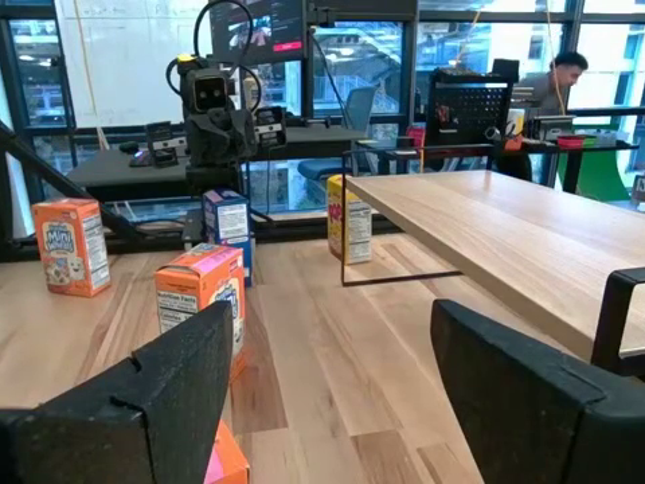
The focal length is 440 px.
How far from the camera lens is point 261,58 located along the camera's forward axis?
1178 millimetres

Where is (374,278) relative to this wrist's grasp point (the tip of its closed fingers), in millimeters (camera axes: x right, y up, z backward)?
(68, -33, -508)

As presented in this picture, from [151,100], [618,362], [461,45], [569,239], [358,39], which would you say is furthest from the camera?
[461,45]

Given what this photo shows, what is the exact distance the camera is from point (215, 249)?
0.369 metres

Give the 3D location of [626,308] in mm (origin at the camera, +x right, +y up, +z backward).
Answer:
(121, -27, -179)

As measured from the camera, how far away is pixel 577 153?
2.881 metres

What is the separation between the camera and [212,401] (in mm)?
87

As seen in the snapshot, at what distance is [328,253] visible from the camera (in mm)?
719

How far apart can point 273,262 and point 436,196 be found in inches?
12.14

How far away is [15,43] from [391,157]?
9.351 feet

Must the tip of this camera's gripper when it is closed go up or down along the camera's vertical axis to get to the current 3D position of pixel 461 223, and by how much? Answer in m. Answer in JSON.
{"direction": "up", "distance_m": 0.033}

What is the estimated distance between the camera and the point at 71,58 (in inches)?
114.09

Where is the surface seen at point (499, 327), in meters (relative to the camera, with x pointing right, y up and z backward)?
(0.035, -0.017, -0.089)

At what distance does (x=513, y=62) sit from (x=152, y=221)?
215.9 cm

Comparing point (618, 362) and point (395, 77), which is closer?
point (618, 362)

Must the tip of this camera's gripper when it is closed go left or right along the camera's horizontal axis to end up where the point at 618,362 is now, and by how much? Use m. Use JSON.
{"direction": "right", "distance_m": 0.118}

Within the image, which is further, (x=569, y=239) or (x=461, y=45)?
(x=461, y=45)

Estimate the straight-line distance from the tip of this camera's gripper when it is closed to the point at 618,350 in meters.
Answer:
0.141

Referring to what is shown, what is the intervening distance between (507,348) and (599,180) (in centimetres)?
416.5

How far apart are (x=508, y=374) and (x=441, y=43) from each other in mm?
4158

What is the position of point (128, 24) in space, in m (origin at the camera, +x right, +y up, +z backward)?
(-1.344, 1.502, -2.916)

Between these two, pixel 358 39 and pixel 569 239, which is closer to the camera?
pixel 569 239

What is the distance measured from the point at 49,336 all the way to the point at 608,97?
198.47 inches

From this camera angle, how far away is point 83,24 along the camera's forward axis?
9.375 feet

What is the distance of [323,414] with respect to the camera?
35.6cm

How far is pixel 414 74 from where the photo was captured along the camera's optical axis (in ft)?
12.160

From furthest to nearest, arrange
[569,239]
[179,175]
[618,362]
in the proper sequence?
[179,175] > [569,239] > [618,362]
